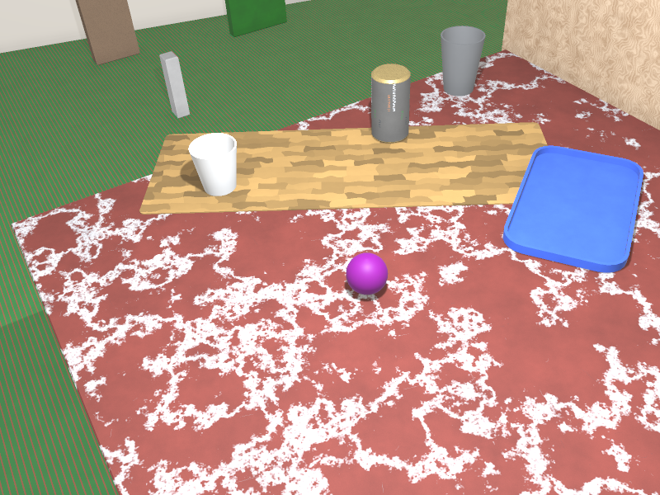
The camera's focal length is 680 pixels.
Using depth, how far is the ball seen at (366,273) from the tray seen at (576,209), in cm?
36.9
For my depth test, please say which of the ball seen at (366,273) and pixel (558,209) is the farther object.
pixel (558,209)
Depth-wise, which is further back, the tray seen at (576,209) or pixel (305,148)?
pixel (305,148)
